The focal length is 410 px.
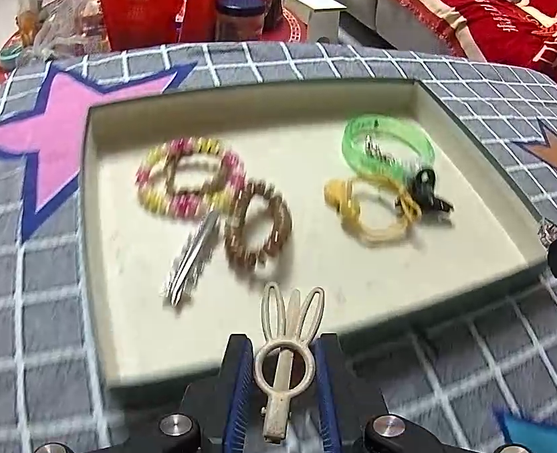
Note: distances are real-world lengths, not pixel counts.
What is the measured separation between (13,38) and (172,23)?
1.729 ft

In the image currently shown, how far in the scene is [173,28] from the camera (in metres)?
0.641

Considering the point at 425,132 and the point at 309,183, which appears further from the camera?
the point at 425,132

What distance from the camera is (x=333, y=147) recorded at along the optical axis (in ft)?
1.048

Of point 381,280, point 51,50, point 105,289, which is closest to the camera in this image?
point 105,289

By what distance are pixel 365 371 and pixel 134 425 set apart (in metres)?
0.121

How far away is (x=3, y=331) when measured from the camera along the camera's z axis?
0.191 meters

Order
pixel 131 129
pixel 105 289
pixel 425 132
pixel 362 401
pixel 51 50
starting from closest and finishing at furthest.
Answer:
pixel 362 401 → pixel 105 289 → pixel 131 129 → pixel 425 132 → pixel 51 50

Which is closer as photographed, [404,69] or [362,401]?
[362,401]

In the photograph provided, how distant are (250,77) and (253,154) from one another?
13.2 centimetres

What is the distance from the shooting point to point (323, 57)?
430mm

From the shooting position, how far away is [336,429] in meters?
0.078

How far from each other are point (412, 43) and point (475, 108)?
3.609ft

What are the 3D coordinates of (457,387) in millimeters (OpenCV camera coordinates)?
(100, 89, 203)

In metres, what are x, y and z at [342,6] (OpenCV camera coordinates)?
(0.272, -0.951, 1.588)

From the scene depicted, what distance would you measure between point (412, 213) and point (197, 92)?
180 millimetres

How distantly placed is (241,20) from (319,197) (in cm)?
54.0

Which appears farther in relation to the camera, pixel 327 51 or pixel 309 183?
pixel 327 51

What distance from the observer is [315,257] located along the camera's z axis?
0.809 ft

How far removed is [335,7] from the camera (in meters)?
1.577

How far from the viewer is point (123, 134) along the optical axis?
0.292 meters

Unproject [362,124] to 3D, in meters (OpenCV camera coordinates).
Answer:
(0.069, -0.084, 0.328)

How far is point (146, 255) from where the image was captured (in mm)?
236
